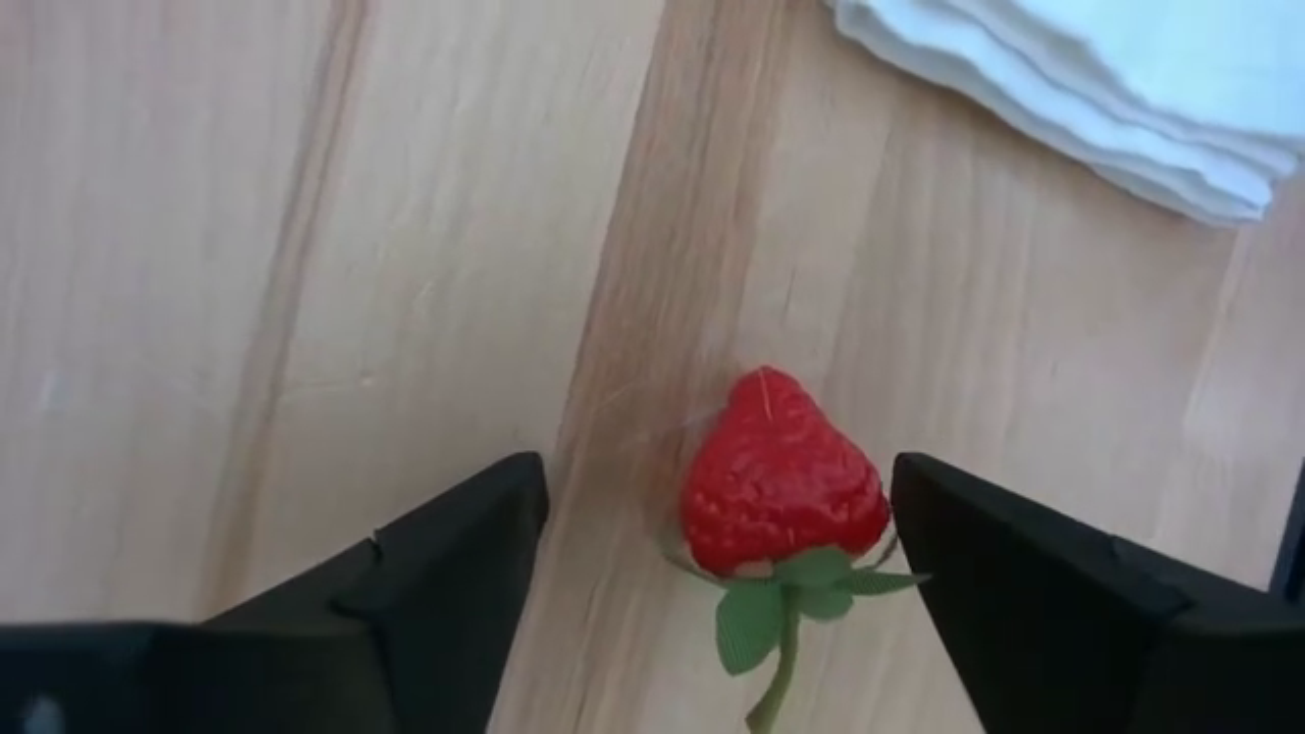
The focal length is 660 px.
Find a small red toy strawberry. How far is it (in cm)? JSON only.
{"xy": [781, 498], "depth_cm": 8.6}
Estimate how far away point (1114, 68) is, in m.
0.105
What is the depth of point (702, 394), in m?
0.104
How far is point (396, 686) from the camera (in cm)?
6.4
